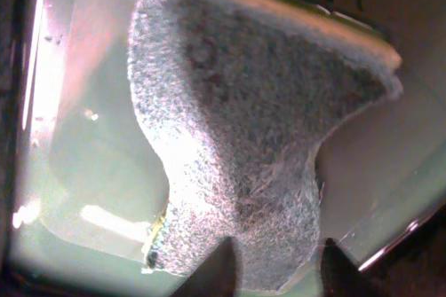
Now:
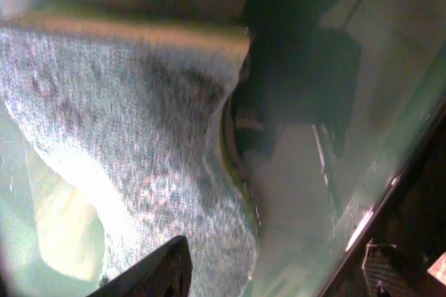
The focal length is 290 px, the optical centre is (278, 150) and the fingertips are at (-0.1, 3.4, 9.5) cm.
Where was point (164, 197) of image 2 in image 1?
[265, 184]
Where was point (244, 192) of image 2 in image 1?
[318, 188]
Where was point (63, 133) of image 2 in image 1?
[191, 103]
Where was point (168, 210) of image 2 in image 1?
[260, 198]
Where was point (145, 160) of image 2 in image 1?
[270, 146]
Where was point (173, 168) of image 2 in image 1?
[284, 157]
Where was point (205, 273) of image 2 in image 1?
[263, 260]
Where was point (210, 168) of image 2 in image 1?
[308, 161]
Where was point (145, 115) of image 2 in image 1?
[295, 103]
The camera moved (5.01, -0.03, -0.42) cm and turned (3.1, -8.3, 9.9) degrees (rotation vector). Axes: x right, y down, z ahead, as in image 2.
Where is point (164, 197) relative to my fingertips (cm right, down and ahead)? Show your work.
Same point in image 1: (265, 184)
Lens distortion: small
Corrected for the turn = (265, 184) rotated by (-3.1, 8.3, -9.9) degrees = (314, 198)
Disparity in x = 314 - 164 = 150 px
Pixels from centre = 314 - 278 = 36 px
Depth = (focal length * move right - pixels from centre * move ahead) / disparity = (290 * 5.01 - 36 * (-0.42)) / 150 = (1452.9 - (-15.12)) / 150 = 1468.02 / 150 = 9.8 cm
Right of the camera = (x - centre x) * depth / focal length = (164 - 278) * 9.8 / 290 = -3.9 cm
Down from the camera = (y - centre y) * depth / focal length = (197 - 150) * 9.8 / 290 = 1.6 cm
From the fingertips = (right, down, depth) - fingertips = (-3.9, 1.6, 9.8) - (-0.1, 3.4, 9.5) = (-3.8, -1.8, 0.3) cm
Between the fingers? maybe
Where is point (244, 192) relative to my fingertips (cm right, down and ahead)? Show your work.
Same point in image 1: (318, 188)
Lens distortion: small
Corrected for the turn = (318, 188) rotated by (-3.1, 8.3, -9.9) degrees = (370, 194)
Disparity in x = 370 - 244 = 126 px
Pixels from centre = 370 - 278 = 92 px
Depth = (focal length * move right - pixels from centre * move ahead) / disparity = (290 * 5.01 - 92 * (-0.42)) / 126 = (1452.9 - (-38.64)) / 126 = 1491.54 / 126 = 11.8 cm
Right of the camera = (x - centre x) * depth / focal length = (244 - 278) * 11.8 / 290 = -1.4 cm
Down from the camera = (y - centre y) * depth / focal length = (192 - 150) * 11.8 / 290 = 1.7 cm
From the fingertips = (right, down, depth) - fingertips = (-1.4, 1.7, 11.8) - (-0.1, 3.4, 9.5) = (-1.3, -1.7, 2.3) cm
Between the fingers? no
